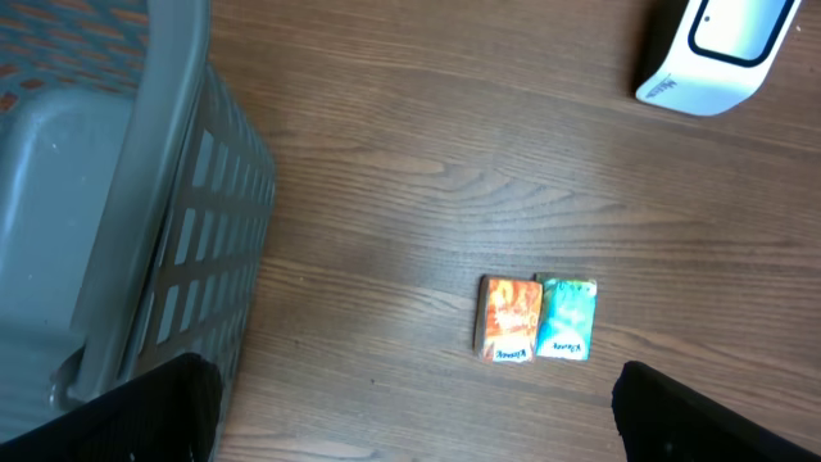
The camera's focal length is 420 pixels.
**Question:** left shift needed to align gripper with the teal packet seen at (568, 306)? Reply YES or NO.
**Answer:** NO.

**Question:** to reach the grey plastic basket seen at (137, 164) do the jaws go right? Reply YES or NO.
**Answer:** NO.

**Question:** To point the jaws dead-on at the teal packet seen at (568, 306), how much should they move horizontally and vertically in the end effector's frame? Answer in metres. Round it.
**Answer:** Right by 0.14 metres / down by 0.15 metres.

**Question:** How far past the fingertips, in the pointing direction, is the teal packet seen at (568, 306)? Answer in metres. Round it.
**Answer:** 0.24 metres.

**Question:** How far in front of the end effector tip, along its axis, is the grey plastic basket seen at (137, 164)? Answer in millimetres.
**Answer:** 41 millimetres.

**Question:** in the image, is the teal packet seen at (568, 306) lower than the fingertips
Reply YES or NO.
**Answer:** NO.

